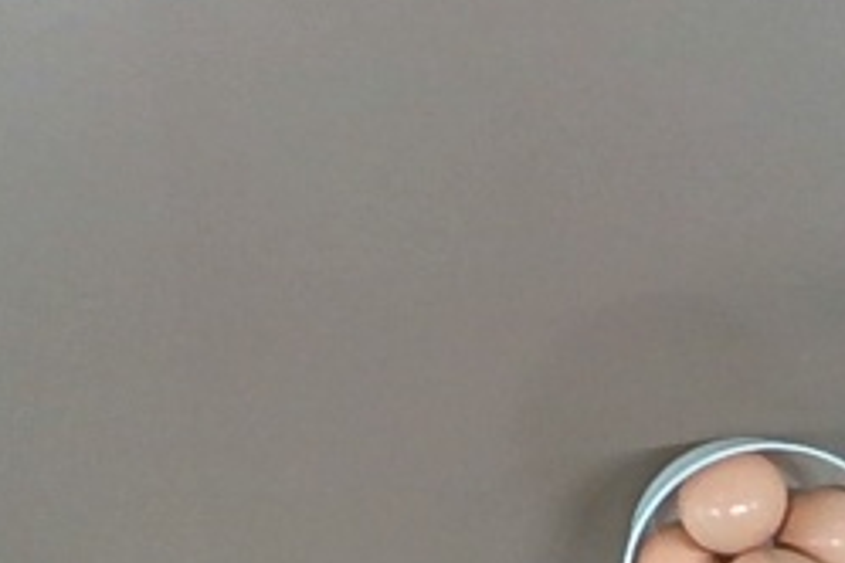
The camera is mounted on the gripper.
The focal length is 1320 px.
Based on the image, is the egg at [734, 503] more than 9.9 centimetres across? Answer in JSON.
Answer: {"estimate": false}
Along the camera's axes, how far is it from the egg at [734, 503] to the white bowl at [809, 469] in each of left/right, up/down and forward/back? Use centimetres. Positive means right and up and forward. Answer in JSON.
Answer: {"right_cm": 3.7, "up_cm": 0.9, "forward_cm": 2.1}
